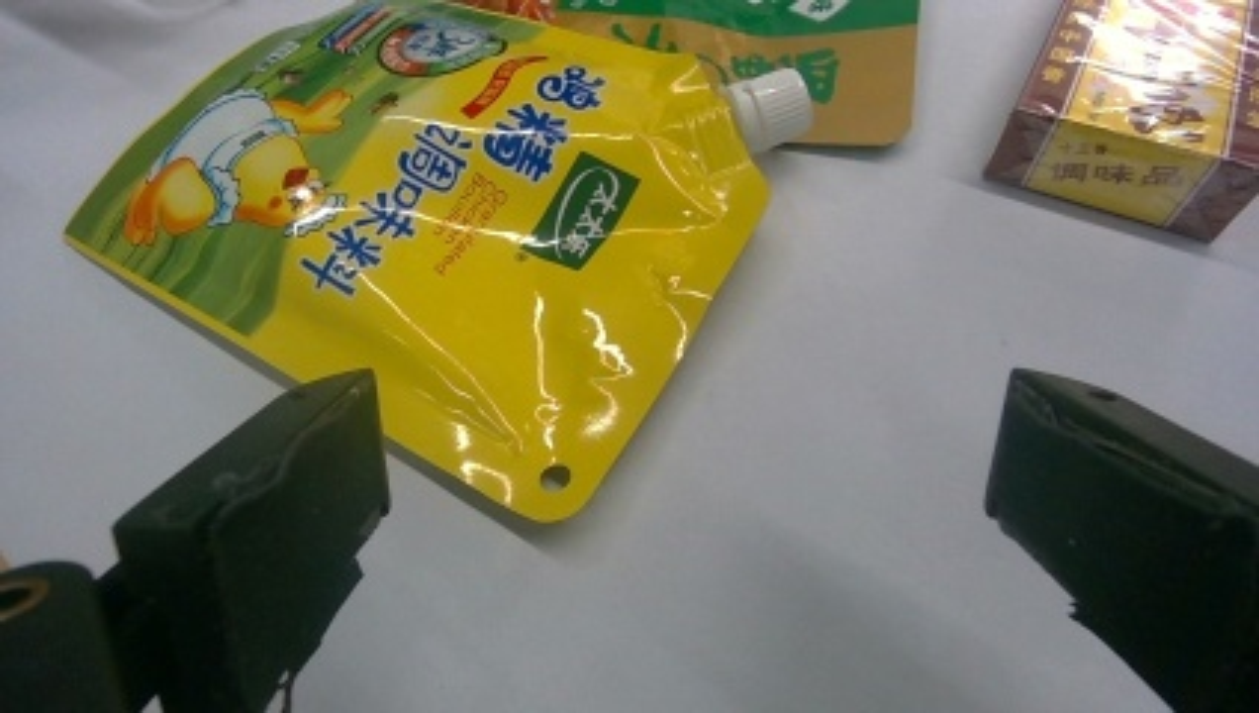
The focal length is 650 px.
I'd like to know the width of the white cap seen at (770, 102).
A) 44 millimetres
B) 22 millimetres
=> B) 22 millimetres
Range to the white cap seen at (770, 102)?
A) 186 millimetres
B) 95 millimetres
=> A) 186 millimetres
Estimate the true distance between the white cap seen at (770, 102) and the foil snack pouch seen at (443, 200).
A) 66 millimetres
B) 45 millimetres
C) 97 millimetres
=> C) 97 millimetres
